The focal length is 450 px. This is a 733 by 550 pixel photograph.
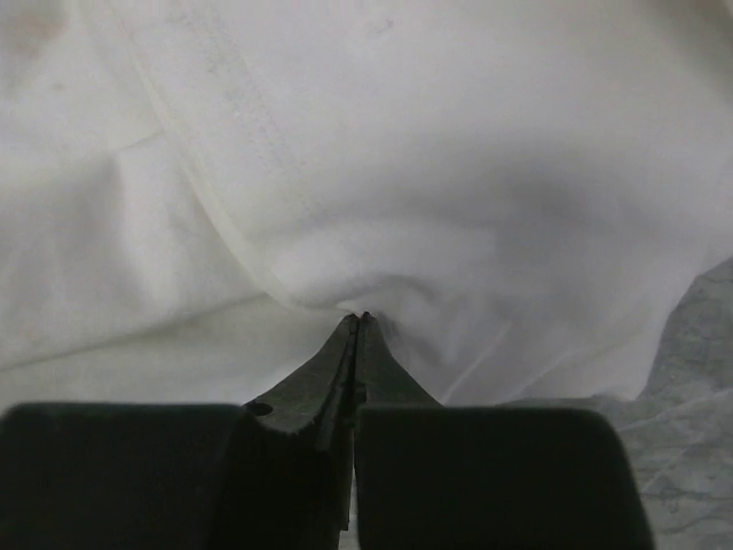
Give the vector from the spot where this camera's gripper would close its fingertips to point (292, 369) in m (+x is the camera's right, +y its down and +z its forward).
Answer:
(-0.023, 0.015, 0.006)

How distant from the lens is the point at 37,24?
0.13 m

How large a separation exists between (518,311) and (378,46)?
91 mm

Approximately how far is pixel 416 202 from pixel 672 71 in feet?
0.27

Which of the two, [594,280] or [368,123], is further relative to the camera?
[594,280]

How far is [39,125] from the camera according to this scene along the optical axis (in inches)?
5.28

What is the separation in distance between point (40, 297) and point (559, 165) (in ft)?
0.54

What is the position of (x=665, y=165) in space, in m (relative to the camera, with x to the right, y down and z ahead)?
(0.086, -0.032, 0.131)

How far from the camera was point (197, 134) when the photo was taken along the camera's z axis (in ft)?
0.42

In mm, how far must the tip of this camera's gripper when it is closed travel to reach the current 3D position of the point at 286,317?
25

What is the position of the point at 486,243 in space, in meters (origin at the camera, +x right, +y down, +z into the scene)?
(0.034, -0.009, 0.140)

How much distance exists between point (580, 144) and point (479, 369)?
0.08 metres

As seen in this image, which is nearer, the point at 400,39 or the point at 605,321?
the point at 400,39

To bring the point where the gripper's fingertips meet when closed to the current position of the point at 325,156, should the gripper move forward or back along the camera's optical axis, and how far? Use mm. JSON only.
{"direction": "back", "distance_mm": 24}

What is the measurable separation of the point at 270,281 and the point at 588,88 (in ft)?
0.35

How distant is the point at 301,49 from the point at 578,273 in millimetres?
107

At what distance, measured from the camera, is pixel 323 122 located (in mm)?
123

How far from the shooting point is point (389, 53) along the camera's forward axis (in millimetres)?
120

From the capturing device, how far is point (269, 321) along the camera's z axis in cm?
15.1

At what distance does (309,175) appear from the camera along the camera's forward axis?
0.416 feet

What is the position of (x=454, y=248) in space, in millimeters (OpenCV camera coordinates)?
(24, -8, 139)

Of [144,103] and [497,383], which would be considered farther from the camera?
[497,383]

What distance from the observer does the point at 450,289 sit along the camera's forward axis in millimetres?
144

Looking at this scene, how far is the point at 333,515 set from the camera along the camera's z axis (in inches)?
2.78

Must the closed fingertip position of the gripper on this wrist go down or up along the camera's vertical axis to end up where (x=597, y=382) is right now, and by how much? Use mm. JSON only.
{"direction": "down", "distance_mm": 20}
